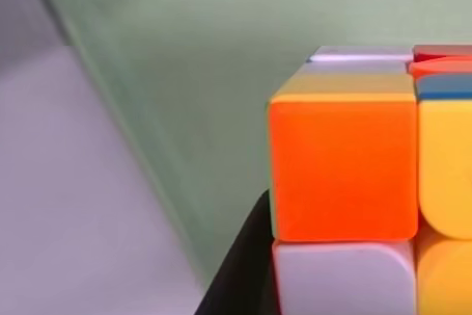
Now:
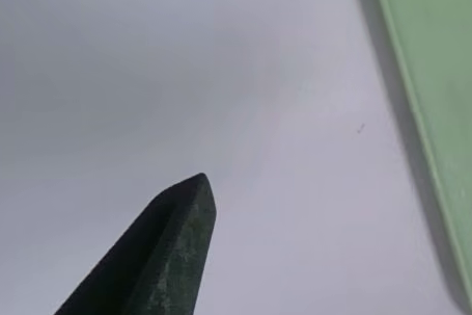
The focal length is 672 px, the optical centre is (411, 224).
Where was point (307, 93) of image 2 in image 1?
[116, 311]
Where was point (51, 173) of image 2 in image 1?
out of view
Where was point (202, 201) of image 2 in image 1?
on the gripper
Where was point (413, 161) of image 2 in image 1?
out of view
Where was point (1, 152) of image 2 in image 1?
out of view
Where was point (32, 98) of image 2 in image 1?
out of view
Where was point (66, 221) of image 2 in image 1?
out of view
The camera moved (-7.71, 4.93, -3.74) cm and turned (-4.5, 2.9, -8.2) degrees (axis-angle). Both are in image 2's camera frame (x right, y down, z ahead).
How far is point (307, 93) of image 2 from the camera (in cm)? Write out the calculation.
Match in image 1: (116, 311)
Lens distortion: small
Without the rotation = (116, 311) rotated by (4.5, -2.9, 8.2) degrees = (70, 213)
Shift in x = 70 - 307 = -237 px
Pixels from centre = 70 - 411 = -341 px
Depth = (focal length * move right - pixels from centre * move ahead) / shift = (672 * (-7.71) - (-341) * (-3.74)) / (-237) = (-5181.12 - 1275.34) / (-237) = -6456.46 / (-237) = 27.2 cm
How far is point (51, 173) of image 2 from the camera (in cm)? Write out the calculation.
Match in image 1: out of view, so can't triangulate
Depth by eye: about 26.8 cm
